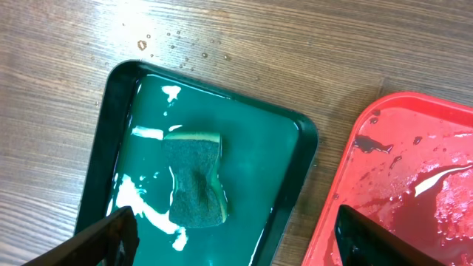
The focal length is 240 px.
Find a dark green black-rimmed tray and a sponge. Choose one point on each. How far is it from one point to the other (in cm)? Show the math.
Dark green black-rimmed tray: at (130, 72), depth ≈ 21.9 cm
Sponge: at (193, 148), depth ≈ 21.6 cm
Difference in the image plane ≈ 9.0 cm
Depth difference = 21.9 − 21.6 = 0.3 cm
Distance = √(difference in the image plane² + depth difference²) = √(9.0² + 0.3²) = 9.0 cm
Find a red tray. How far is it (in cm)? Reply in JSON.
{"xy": [403, 180], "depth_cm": 24.3}
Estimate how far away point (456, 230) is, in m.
0.249
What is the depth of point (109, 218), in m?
0.081
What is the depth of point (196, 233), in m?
0.263
